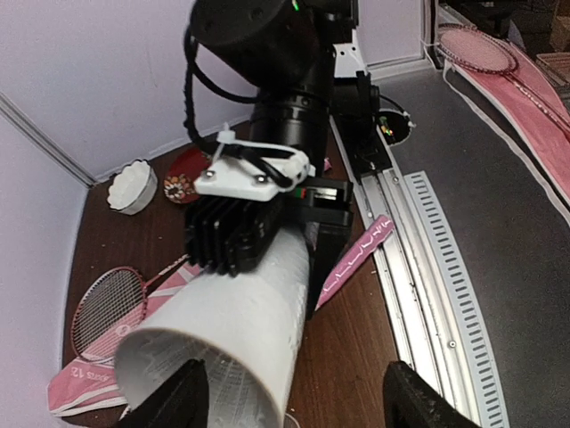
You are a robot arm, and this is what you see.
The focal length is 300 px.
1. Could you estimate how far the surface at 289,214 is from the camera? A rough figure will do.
18 cm
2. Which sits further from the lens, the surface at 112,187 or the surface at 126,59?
The surface at 112,187
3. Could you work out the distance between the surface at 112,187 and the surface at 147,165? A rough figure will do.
11 cm
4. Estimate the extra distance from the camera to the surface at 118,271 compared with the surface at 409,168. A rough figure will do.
7 cm
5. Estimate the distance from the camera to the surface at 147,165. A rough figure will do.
63 cm
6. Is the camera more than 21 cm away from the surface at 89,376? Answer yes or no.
Yes
